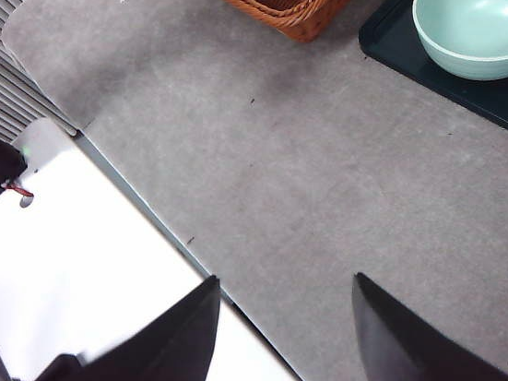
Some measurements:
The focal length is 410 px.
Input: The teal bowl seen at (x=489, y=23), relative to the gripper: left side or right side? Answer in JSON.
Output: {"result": "right"}
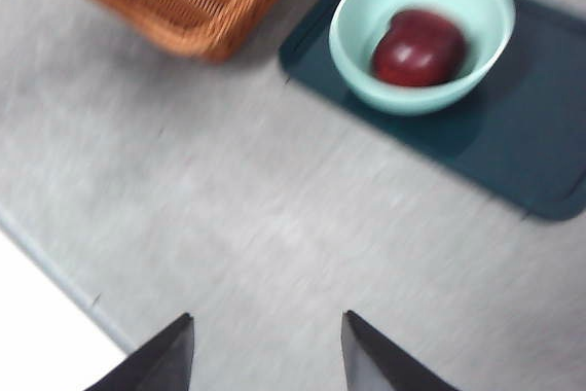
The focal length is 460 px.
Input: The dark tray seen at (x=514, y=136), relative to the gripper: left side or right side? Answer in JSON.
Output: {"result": "right"}
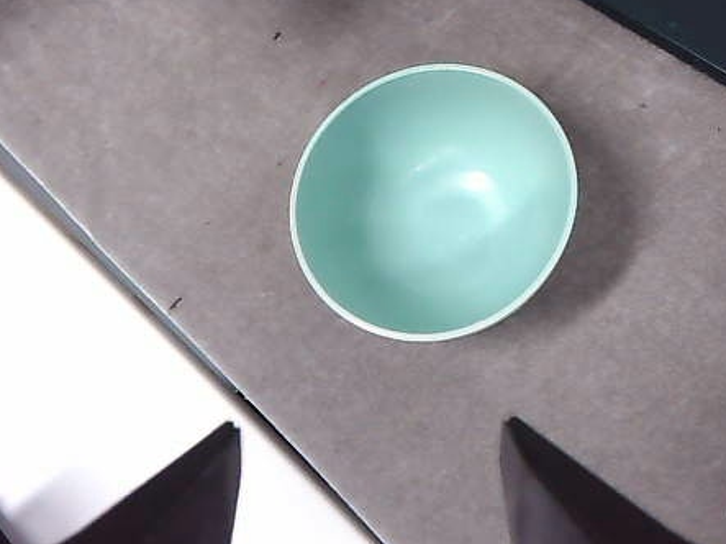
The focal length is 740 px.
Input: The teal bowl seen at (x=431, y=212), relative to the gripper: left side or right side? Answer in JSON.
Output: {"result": "right"}
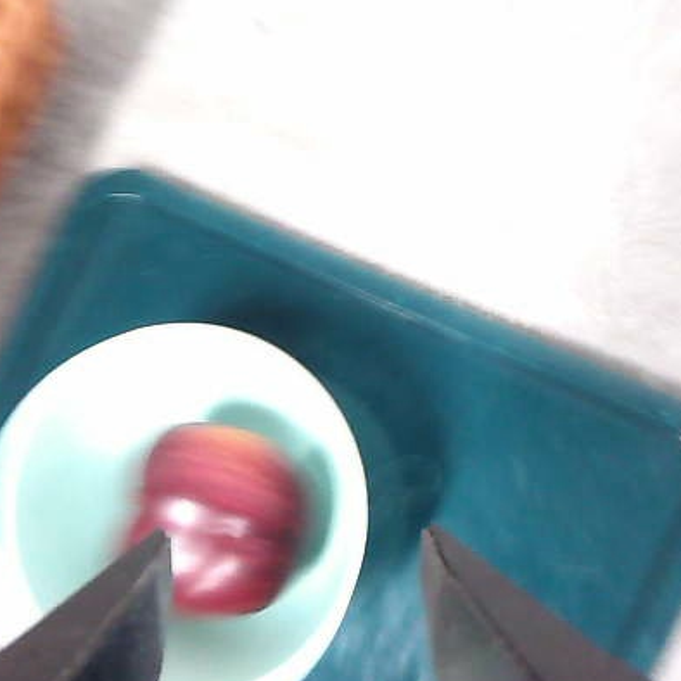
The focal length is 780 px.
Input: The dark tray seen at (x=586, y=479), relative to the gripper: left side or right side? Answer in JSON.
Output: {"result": "right"}
